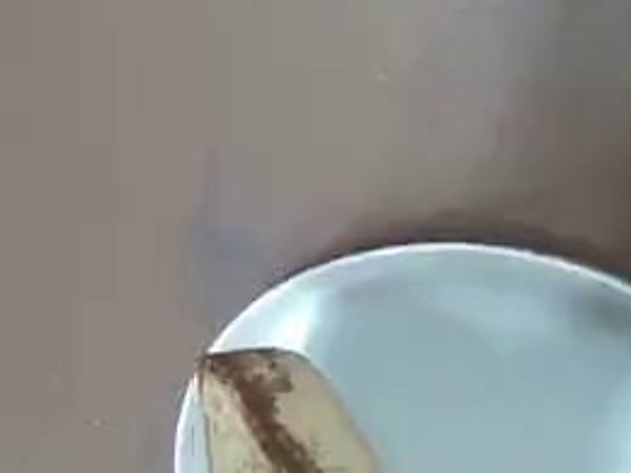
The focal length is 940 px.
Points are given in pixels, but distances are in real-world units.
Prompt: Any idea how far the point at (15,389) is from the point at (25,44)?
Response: 12.0cm

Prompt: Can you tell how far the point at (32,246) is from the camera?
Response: 29.4cm

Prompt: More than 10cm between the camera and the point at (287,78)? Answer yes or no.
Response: Yes

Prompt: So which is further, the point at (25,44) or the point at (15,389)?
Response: The point at (15,389)

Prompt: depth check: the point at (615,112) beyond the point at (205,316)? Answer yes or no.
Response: No

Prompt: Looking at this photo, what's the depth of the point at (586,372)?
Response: 23.1cm

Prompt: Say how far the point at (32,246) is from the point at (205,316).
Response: 5.9cm

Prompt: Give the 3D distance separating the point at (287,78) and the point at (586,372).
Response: 10.5cm

